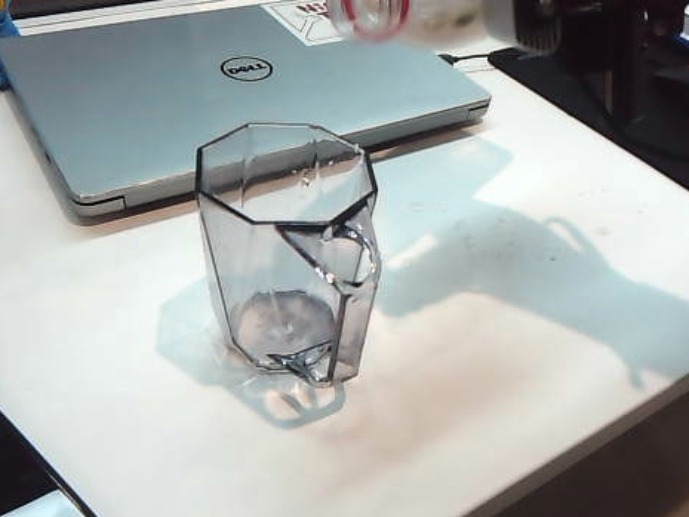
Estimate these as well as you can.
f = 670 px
Prompt: depth check: the spot at pixel (x=431, y=488) beyond the spot at pixel (x=113, y=148)?
a. Yes
b. No
Response: b

Prompt: Does the spot at pixel (x=237, y=255) lie farther from the camera than the spot at pixel (x=230, y=58)?
a. No
b. Yes
Response: a

Prompt: In terms of distance from the camera, does the spot at pixel (x=559, y=148) exceed the spot at pixel (x=304, y=471)?
a. No
b. Yes
Response: b

Prompt: distance from camera to the spot at pixel (x=217, y=415)?
a. 542 mm
b. 317 mm
Response: b

Prompt: Estimate, in the real 3D scene, the distance from the spot at pixel (x=304, y=471) to the spot at pixel (x=237, y=255).
a. 527 mm
b. 304 mm
c. 175 mm
d. 101 mm
Response: d

